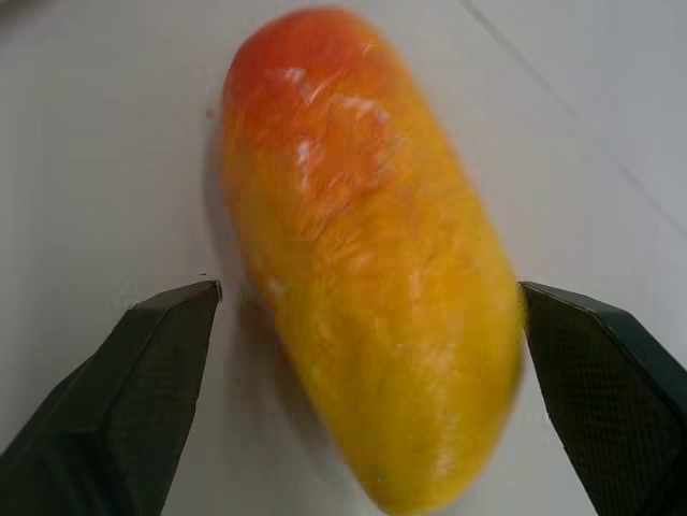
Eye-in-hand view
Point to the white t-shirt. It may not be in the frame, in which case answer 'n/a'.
n/a

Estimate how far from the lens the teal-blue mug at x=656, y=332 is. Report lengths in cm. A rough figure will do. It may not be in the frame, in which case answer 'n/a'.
n/a

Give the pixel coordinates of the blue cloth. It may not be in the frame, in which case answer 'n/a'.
n/a

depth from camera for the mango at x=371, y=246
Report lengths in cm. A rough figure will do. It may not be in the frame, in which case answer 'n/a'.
7cm

